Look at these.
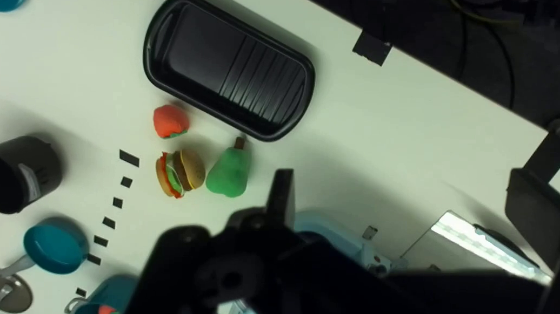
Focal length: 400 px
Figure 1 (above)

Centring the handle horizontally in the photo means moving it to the right.
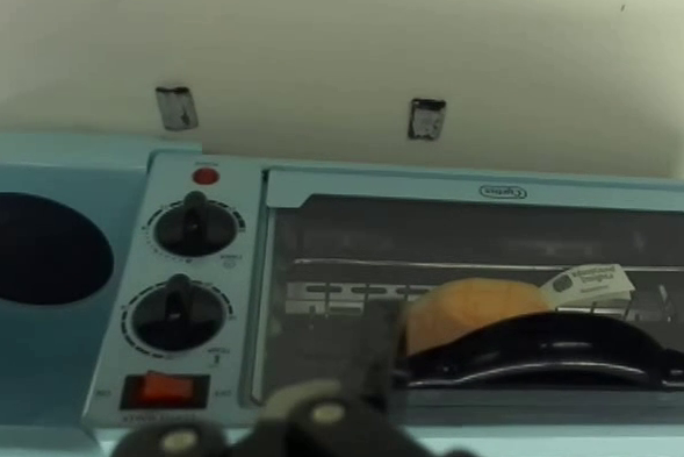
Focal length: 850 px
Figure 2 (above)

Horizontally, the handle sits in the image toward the right.
